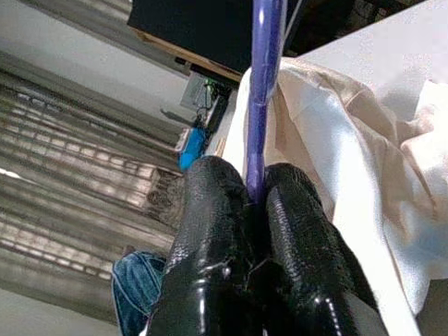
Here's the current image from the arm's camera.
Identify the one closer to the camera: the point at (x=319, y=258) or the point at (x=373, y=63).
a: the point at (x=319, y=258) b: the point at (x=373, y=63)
a
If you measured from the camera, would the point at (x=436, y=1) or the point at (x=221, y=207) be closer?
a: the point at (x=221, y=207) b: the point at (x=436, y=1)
a
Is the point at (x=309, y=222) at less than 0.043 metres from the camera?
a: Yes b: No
b
